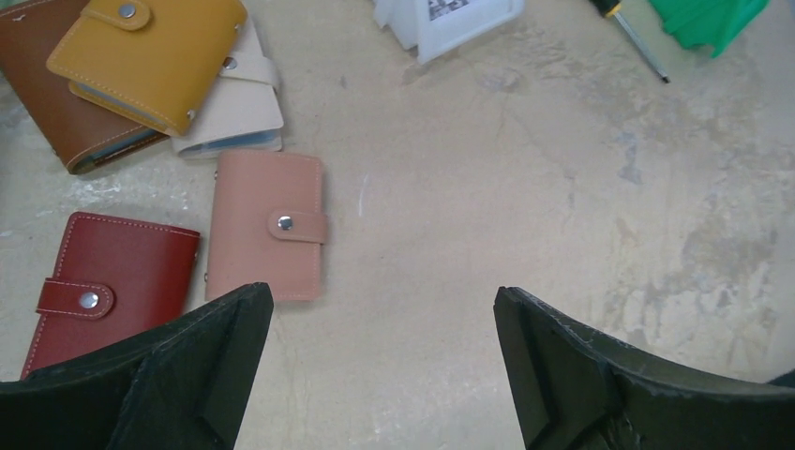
Suppose the fingertips of the gripper sit at the origin. Along the camera axes, x right, y down, z forward, where is the mustard-yellow wallet, in metres? Answer: (-0.154, -0.129, 0.096)
